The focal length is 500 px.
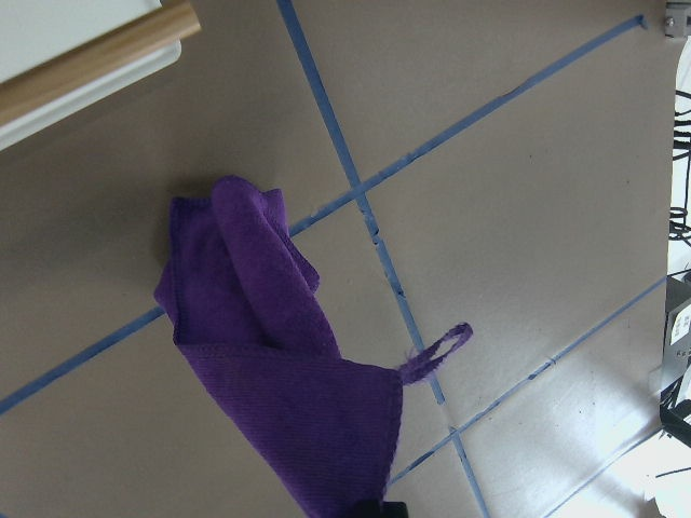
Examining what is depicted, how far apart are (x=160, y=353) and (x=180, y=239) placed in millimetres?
111

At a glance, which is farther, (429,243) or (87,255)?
(429,243)

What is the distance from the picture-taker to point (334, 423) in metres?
0.218

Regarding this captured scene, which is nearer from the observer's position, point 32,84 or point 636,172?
point 32,84

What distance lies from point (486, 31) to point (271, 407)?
1.190ft

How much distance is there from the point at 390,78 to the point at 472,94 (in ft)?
0.290

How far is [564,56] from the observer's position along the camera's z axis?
0.479 meters

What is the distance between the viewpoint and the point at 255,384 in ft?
0.791

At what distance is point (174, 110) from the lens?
1.122 feet

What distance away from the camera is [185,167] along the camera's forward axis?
14.24 inches

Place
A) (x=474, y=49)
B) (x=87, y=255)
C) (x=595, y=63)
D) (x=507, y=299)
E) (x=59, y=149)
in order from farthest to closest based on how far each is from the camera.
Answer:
1. (x=507, y=299)
2. (x=595, y=63)
3. (x=474, y=49)
4. (x=87, y=255)
5. (x=59, y=149)

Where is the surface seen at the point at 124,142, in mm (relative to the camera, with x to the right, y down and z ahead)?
(-148, -80, 336)

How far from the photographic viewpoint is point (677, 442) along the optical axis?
3.503ft

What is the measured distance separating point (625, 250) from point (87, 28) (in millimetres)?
659

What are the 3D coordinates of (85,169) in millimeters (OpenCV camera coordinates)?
(-172, -61, 333)

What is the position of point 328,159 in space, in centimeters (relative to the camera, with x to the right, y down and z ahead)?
(-1.4, -8.4, 41.2)

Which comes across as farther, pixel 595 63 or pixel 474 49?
pixel 595 63

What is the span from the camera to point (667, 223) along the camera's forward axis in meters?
0.694

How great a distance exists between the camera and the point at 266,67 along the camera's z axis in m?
0.358

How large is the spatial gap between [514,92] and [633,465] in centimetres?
90.7

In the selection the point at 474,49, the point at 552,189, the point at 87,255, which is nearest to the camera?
the point at 87,255

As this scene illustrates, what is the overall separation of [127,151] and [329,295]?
215mm

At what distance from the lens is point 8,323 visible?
0.351 m
